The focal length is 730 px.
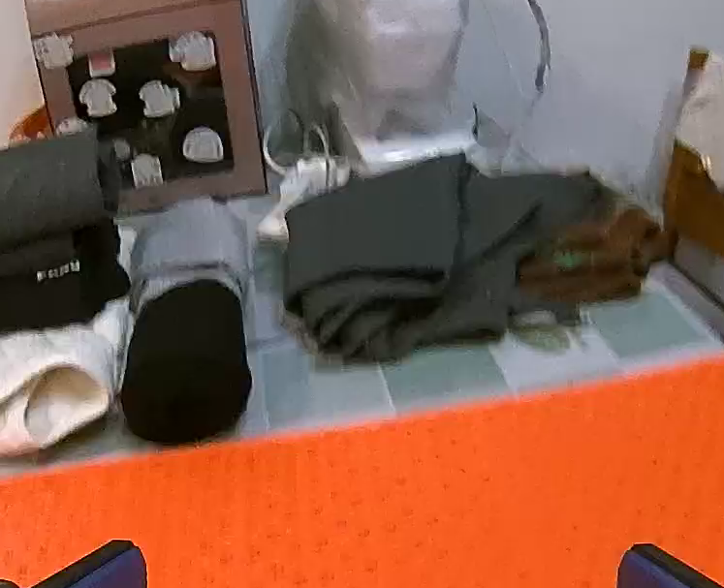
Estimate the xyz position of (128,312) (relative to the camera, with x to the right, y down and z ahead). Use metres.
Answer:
(-0.211, 0.014, 0.631)

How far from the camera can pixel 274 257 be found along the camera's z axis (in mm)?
795

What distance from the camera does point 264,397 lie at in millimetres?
592

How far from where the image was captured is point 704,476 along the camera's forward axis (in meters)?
0.468

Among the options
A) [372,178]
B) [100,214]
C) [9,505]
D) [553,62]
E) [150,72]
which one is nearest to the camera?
[9,505]

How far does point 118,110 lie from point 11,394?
46.7 cm

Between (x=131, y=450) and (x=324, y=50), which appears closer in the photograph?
(x=131, y=450)

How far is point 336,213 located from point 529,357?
23.2 cm

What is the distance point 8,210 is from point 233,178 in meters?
0.408

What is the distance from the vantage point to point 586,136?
125.4cm

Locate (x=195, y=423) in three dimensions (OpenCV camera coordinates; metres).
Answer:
(-0.128, 0.098, 0.539)

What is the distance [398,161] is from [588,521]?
0.490 m

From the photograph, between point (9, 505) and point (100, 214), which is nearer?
point (9, 505)

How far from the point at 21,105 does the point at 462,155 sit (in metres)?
0.735

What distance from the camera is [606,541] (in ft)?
1.413

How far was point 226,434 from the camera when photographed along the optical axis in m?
0.557

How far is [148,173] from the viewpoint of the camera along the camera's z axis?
3.032ft

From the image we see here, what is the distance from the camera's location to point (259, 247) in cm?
81.6

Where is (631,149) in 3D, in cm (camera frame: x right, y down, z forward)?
(50.2, -28.0, 128.2)

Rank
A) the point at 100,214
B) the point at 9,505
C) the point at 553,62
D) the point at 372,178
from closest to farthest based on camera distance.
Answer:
the point at 9,505 → the point at 100,214 → the point at 372,178 → the point at 553,62

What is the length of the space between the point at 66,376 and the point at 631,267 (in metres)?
0.521

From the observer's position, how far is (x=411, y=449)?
0.524 meters

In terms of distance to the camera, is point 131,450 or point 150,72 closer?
point 131,450
